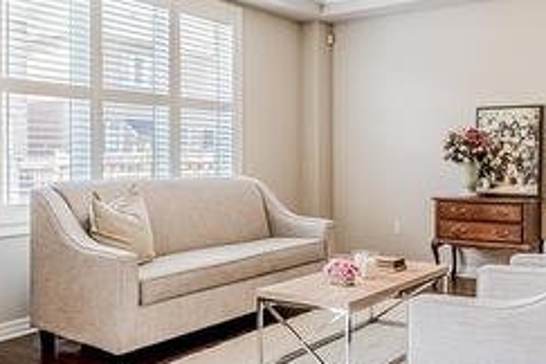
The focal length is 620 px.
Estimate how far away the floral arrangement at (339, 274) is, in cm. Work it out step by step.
Endpoints: (324, 272), (359, 272)
Physical size: about 17.2 cm
Size in pixels = 359 - 324 = 35 px
Distance = focal length * physical size / size in pixels = 620 * 17.2 / 35 = 304.7 cm
